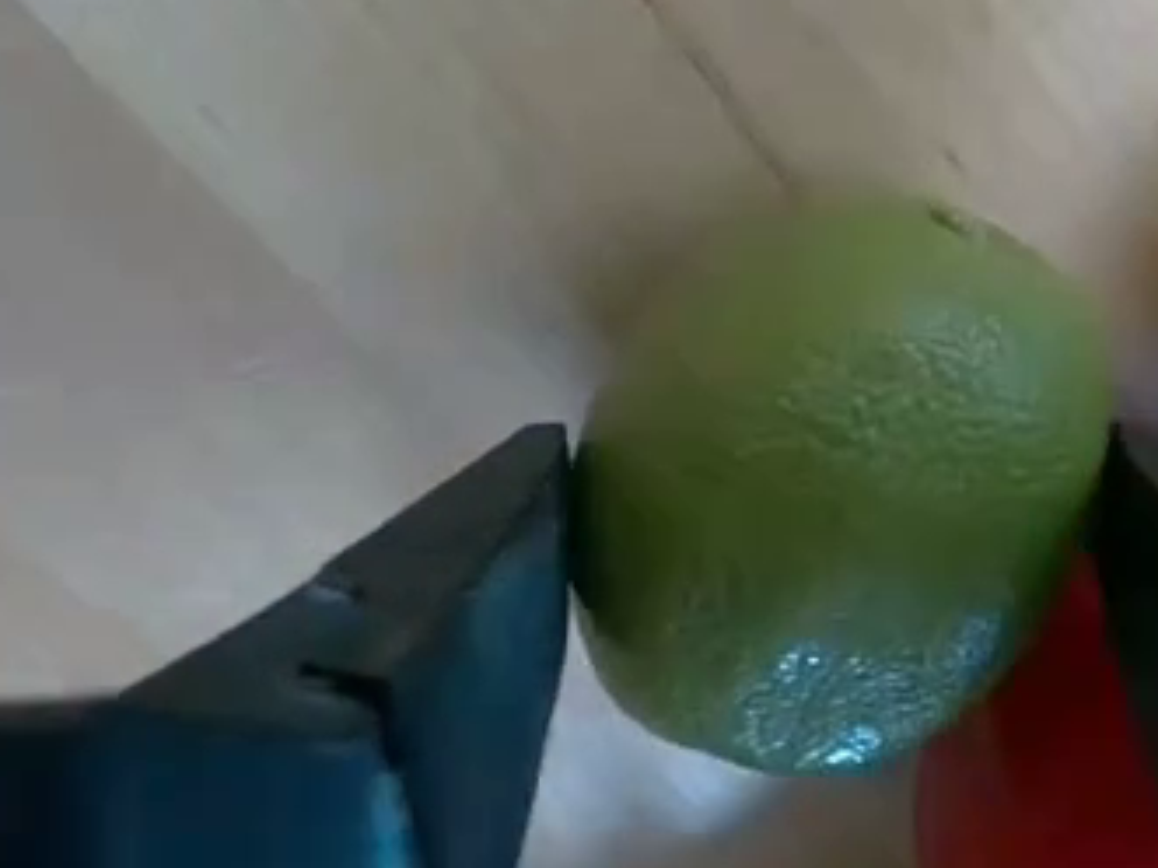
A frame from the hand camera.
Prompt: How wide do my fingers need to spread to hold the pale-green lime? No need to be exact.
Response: 4 centimetres.

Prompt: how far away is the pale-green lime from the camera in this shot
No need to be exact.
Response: 9 centimetres.

